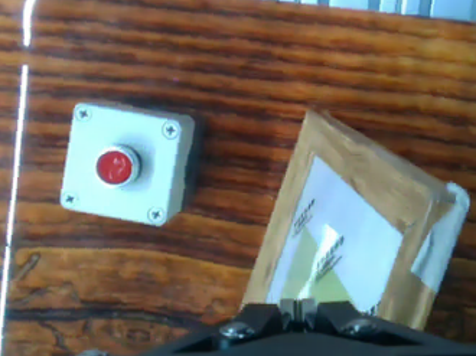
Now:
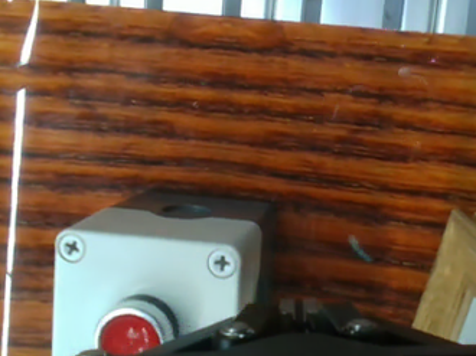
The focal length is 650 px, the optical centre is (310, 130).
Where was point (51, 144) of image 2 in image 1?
[54, 67]
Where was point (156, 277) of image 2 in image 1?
[131, 134]
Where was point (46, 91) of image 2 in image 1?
[51, 33]
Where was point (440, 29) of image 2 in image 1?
[302, 0]
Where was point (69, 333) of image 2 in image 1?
[75, 164]
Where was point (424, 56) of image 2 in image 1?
[293, 17]
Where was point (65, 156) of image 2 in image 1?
[63, 75]
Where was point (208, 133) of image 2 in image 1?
[157, 62]
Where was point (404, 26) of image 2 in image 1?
out of view
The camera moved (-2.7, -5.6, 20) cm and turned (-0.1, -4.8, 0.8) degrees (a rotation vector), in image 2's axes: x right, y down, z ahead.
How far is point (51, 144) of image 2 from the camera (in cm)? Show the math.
Match in image 1: (54, 67)
Lens distortion: small
Corrected for the turn = (54, 67) rotated by (0.1, 4.8, -0.8) degrees = (114, 71)
Disparity in y = 71 - 144 = -73 px
Pixels from centre = 71 - 130 = -59 px
Depth = (focal length * move down - pixels from centre * move ahead) / disparity = (650 * (-5.6) - (-59) * 20) / (-73) = (-3640 - (-1180)) / (-73) = -2460 / (-73) = 33.7 cm
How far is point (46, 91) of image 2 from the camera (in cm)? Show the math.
Match in image 1: (51, 33)
Lens distortion: small
Corrected for the turn = (51, 33) rotated by (0.1, 4.8, -0.8) degrees = (111, 38)
Disparity in x = 111 - 46 = 65 px
Pixels from centre = 111 - 310 = -199 px
Depth = (focal length * move right - pixels from centre * move ahead) / disparity = (650 * (-2.7) - (-199) * 20) / 65 = (-1755 - (-3980)) / 65 = 2225 / 65 = 34.2 cm
